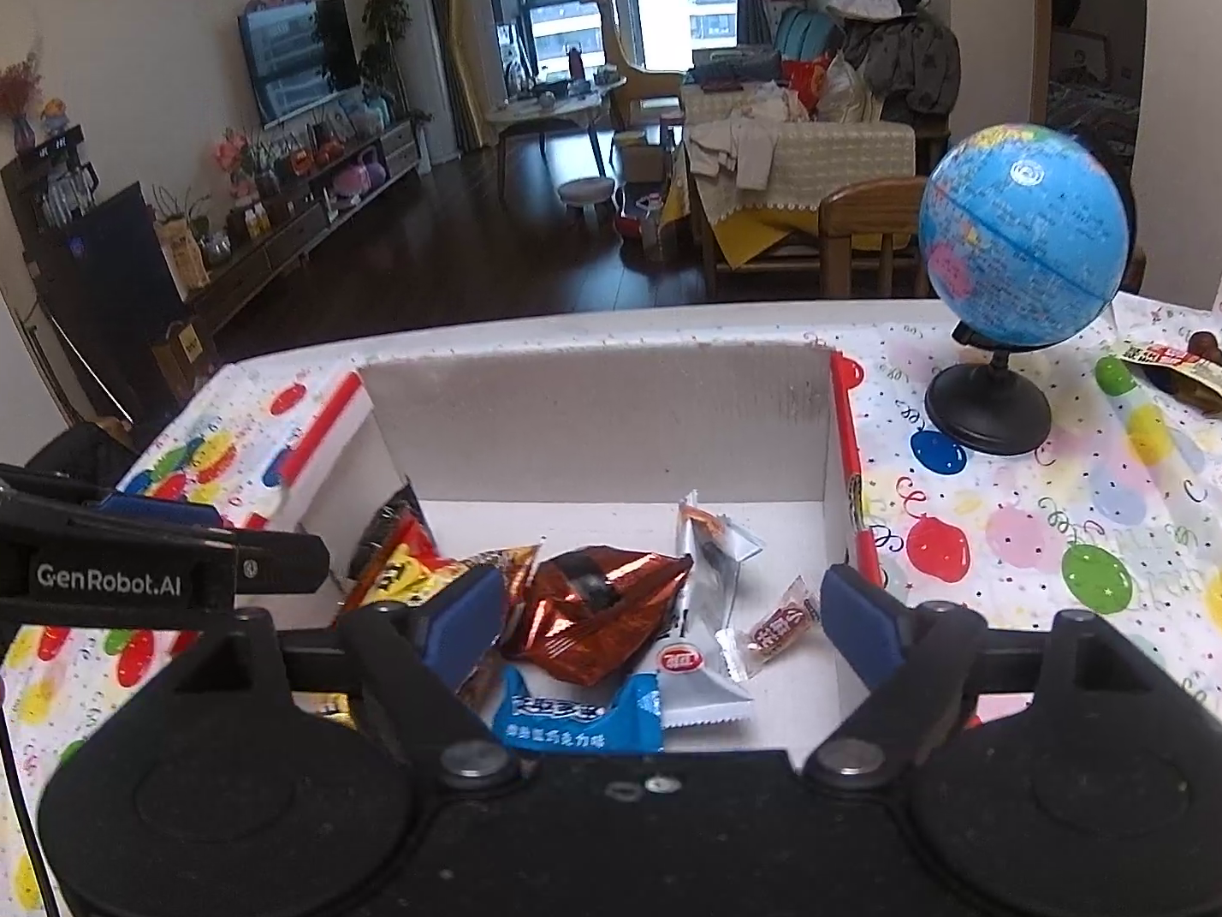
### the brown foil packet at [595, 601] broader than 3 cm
Yes.

